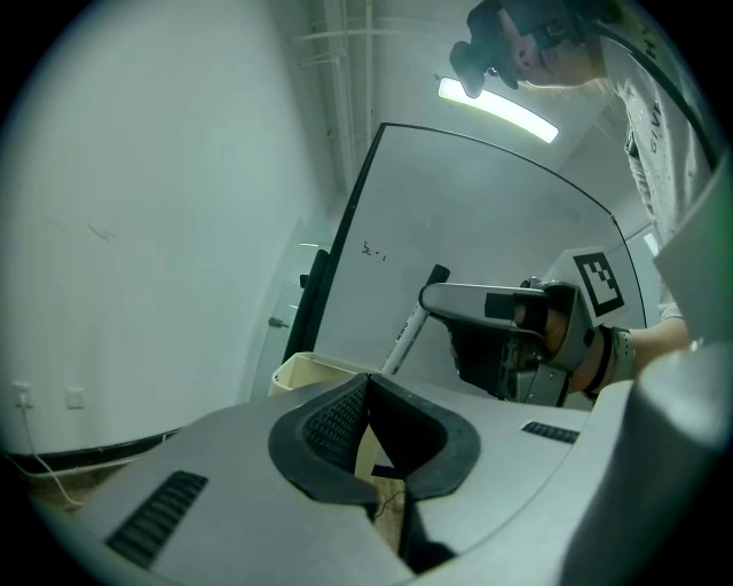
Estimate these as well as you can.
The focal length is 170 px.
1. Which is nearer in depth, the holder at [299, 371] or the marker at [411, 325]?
the marker
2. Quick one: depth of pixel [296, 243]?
190.6 centimeters
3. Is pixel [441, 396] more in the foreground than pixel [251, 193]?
yes
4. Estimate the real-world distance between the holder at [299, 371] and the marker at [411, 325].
15.2 centimeters
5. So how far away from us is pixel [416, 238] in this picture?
31.7 centimeters
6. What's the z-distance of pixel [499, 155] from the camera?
42.7 centimeters
